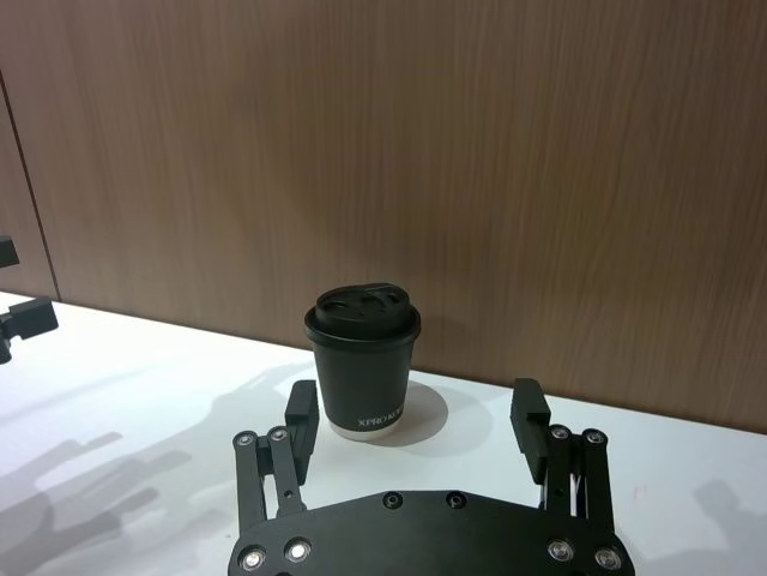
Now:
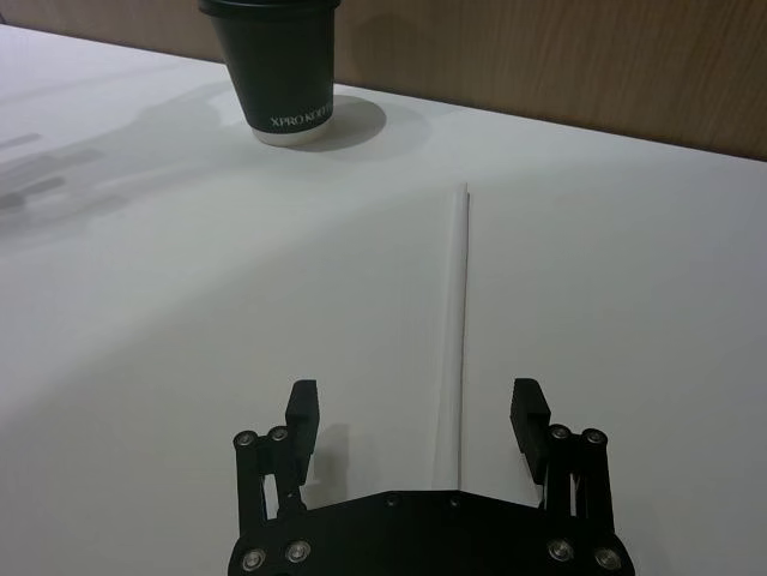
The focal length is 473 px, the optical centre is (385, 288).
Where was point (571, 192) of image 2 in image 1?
[638, 481]
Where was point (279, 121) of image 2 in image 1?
[366, 422]
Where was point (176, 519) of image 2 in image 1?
out of view
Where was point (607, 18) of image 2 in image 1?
[627, 329]
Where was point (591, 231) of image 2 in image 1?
[674, 526]
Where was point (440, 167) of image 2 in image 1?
[513, 459]
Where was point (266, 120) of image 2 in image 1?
[352, 421]
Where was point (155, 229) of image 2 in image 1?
hidden
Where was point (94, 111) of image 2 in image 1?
[168, 402]
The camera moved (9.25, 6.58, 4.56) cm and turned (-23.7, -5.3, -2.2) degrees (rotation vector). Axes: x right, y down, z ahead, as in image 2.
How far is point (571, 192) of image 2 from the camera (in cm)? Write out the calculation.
Same point in image 1: (638, 481)
Lens distortion: small
With the camera's turn undone = (638, 481) rotated by (23.7, 5.3, 2.2) degrees = (670, 290)
Disparity in x = 670 - 571 = 99 px
Pixels from centre = 670 - 385 = 285 px
Depth = (focal length * move right - pixels from centre * move ahead) / disparity = (473 * 9.25 - 285 * 4.56) / 99 = (4375.25 - 1299.6) / 99 = 3075.65 / 99 = 31.1 cm
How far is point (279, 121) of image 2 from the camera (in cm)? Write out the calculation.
Same point in image 1: (366, 422)
Lens distortion: small
With the camera's turn undone = (366, 422) rotated by (23.7, 5.3, 2.2) degrees = (409, 222)
Disparity in x = 409 - 279 = 130 px
Pixels from centre = 409 - 385 = 24 px
Depth = (focal length * move right - pixels from centre * move ahead) / disparity = (473 * 9.25 - 24 * 4.56) / 130 = (4375.25 - 109.44) / 130 = 4265.81 / 130 = 32.8 cm
